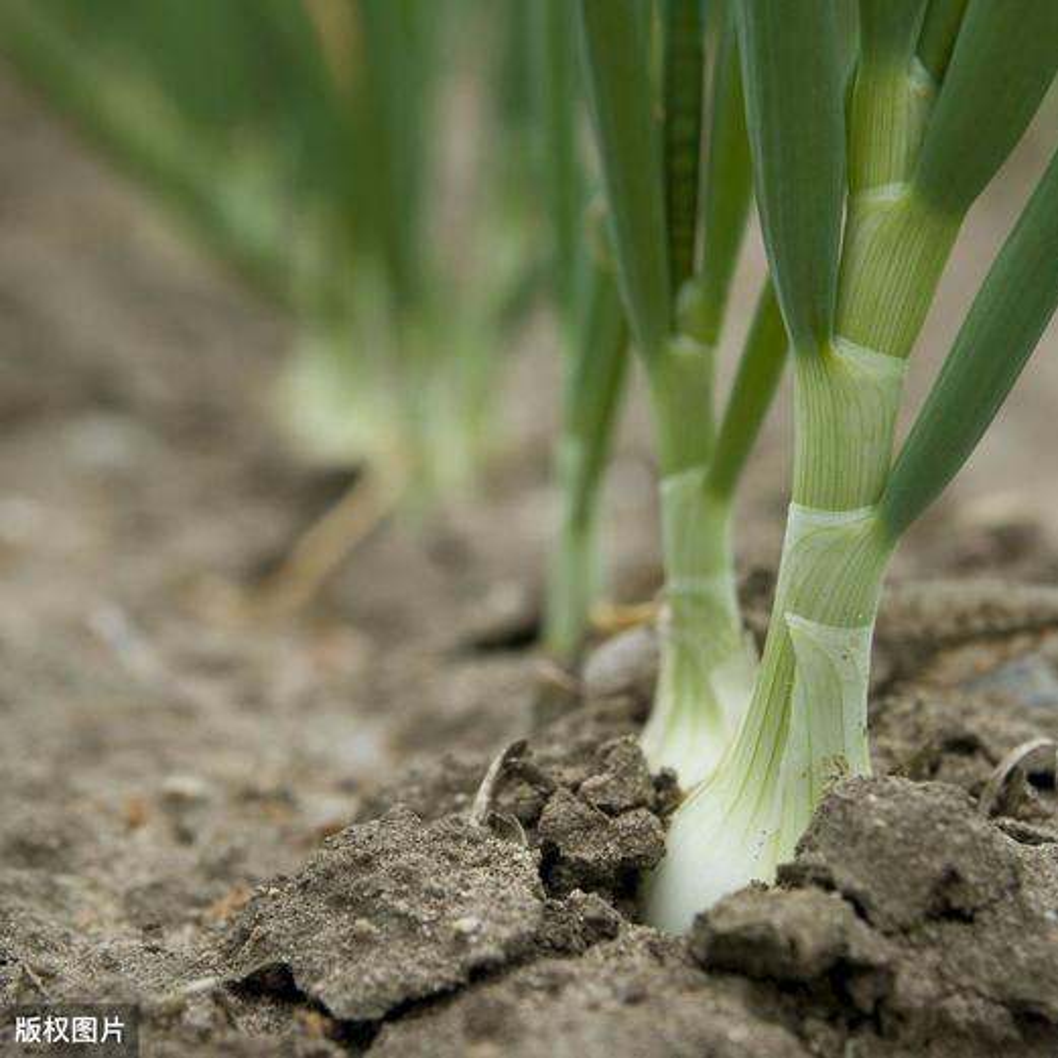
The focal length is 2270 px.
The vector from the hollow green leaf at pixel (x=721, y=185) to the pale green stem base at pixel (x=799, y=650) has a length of 9.3 centimetres.
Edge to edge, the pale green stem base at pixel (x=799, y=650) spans 1.8 centimetres.
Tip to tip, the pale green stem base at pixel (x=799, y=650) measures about 10.7 centimetres.
